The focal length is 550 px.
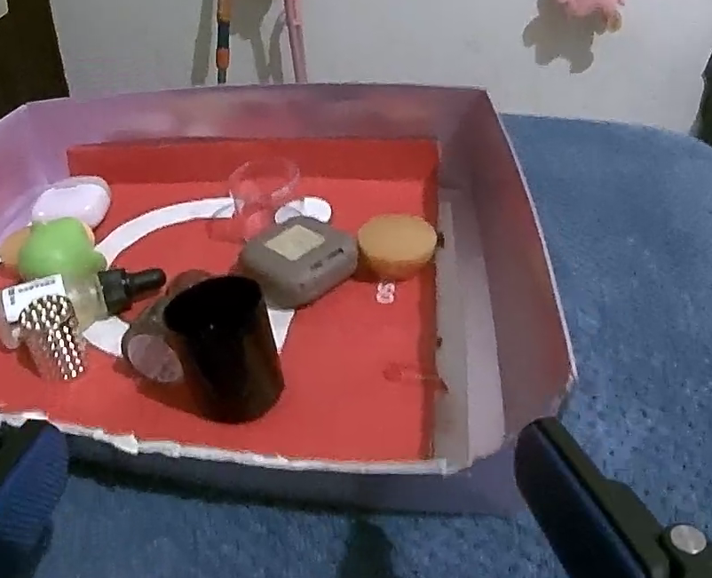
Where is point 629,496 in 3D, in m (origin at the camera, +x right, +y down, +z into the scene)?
(0.048, 0.035, 0.080)

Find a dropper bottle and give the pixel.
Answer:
(83,292)

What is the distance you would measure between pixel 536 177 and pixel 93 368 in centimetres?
29.8

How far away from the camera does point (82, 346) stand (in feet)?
0.71

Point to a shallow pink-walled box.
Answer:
(518, 290)

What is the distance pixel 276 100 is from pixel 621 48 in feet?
4.03

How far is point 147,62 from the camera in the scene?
1.35 metres

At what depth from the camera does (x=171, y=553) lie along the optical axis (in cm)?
15.5

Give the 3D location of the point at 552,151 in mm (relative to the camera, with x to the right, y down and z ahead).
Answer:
(153, -103, 390)

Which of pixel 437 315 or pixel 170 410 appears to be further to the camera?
pixel 437 315

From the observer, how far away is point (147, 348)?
0.657ft

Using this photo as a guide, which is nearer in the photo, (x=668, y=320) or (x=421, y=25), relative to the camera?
(x=668, y=320)

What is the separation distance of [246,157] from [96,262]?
0.389 ft

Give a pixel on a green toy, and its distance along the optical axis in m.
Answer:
[57, 248], 0.235 m

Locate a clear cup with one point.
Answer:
(261, 192)

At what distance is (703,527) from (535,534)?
67mm

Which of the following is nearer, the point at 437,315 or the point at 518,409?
the point at 518,409

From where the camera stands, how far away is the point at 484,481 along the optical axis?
0.15 metres

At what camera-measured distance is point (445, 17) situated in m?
1.19

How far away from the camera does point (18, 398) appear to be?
200mm

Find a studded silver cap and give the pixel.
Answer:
(56, 339)

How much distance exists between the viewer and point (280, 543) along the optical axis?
160mm

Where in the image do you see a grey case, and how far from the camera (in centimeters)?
(298, 263), 24.5 centimeters
